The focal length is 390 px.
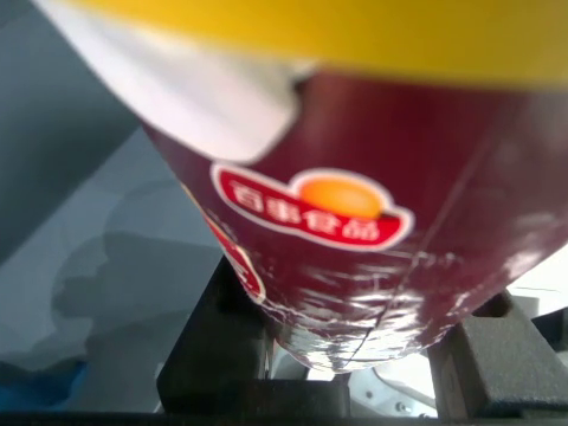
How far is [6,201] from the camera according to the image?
0.831 ft

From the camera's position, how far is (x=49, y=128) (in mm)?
286

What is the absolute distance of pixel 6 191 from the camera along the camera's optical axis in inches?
10.12

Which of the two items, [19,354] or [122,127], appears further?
[122,127]

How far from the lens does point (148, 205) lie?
10.64 inches

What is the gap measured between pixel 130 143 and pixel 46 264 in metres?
0.10

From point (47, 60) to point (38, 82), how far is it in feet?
0.08

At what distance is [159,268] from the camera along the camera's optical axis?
248 mm

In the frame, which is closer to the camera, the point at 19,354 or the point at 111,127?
the point at 19,354

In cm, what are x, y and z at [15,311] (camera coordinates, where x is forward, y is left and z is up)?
(22.2, 14.6, -5.4)

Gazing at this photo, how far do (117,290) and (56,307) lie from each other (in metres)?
0.03

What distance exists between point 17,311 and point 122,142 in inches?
5.11

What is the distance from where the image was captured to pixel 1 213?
249mm

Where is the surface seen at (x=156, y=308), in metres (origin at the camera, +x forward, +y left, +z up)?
(0.234, 0.074, -0.056)

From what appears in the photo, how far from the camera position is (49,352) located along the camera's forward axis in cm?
21.3

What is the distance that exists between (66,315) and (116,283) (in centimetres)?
3.0

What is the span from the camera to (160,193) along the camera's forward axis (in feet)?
0.91

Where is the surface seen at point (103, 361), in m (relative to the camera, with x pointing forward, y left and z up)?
(0.214, 0.097, -0.080)

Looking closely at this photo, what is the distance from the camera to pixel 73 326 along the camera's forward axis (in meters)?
0.22

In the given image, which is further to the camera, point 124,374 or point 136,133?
point 136,133

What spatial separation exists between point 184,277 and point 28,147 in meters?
0.14
